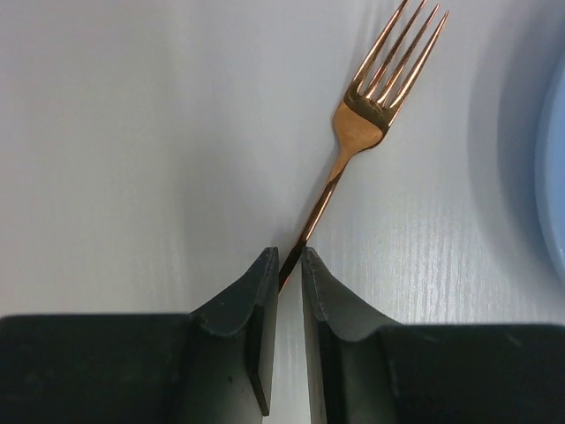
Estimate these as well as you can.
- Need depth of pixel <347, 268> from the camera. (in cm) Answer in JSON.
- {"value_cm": 15.3}
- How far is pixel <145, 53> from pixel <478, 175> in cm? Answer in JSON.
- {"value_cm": 15.2}
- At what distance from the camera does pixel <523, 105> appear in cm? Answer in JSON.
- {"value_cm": 14.7}
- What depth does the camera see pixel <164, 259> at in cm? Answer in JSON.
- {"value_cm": 15.1}
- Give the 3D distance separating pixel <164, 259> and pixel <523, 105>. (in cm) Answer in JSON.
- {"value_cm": 16.9}
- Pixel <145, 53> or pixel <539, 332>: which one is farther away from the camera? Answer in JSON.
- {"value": "pixel <145, 53>"}
